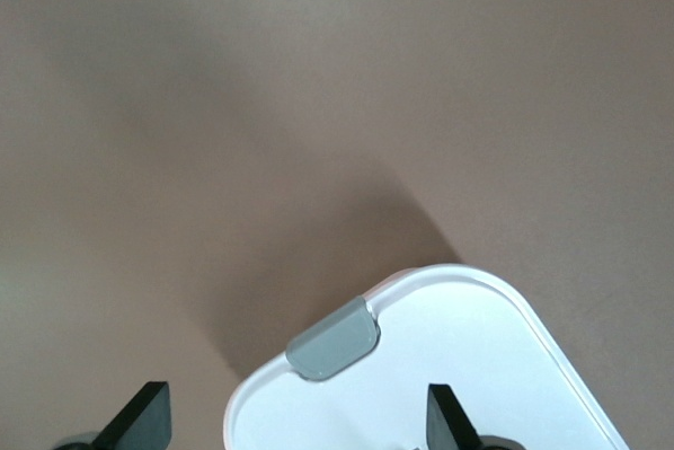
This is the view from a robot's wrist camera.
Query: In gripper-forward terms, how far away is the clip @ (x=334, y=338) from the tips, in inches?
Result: 4.7 inches
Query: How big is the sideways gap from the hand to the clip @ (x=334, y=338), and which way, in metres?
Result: 0.016 metres right
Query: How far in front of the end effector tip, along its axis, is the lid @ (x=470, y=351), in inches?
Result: 4.6 inches
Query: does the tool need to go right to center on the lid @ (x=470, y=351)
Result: yes
